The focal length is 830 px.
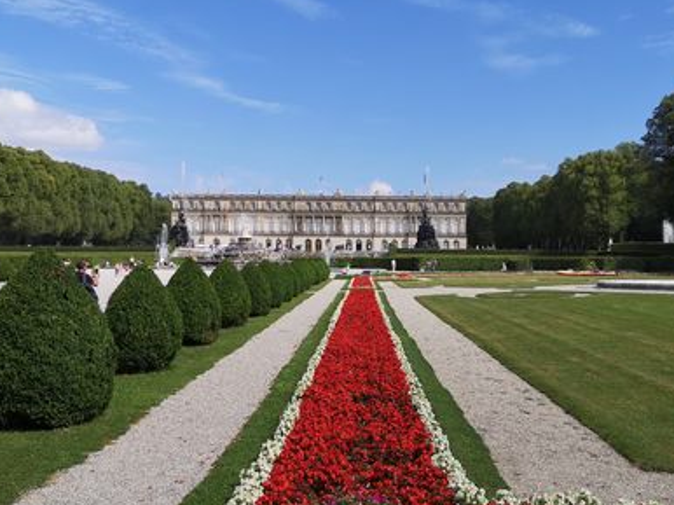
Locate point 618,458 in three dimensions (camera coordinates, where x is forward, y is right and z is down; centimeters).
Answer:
(736, 253, 185)

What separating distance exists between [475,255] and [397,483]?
5923 centimetres

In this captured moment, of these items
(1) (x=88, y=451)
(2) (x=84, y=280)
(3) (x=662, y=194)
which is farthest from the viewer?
(3) (x=662, y=194)

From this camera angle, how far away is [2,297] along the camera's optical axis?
8.49m

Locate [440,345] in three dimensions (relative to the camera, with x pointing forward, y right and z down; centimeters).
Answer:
(1599, 201, 179)

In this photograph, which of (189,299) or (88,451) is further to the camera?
(189,299)

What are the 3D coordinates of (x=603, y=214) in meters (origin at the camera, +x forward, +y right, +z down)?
(73.38, 23.54, -3.37)

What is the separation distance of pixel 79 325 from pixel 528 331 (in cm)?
1153

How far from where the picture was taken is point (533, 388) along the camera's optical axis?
1107 centimetres

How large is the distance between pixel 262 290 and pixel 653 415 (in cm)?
1437

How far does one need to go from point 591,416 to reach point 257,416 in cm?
367

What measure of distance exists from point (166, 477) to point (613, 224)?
71327mm

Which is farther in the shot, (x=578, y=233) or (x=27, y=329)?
(x=578, y=233)

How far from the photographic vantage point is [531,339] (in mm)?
16325

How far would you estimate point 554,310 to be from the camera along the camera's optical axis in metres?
23.2

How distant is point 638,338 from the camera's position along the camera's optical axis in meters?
16.2

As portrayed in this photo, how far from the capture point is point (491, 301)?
27500 mm

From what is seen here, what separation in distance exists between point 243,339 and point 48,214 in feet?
220

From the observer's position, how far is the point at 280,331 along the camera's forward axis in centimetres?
1876

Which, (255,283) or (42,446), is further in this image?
(255,283)

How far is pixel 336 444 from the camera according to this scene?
6.93m

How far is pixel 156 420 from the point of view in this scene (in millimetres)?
9094

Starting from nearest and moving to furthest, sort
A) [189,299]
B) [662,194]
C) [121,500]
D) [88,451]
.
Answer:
[121,500] → [88,451] → [189,299] → [662,194]
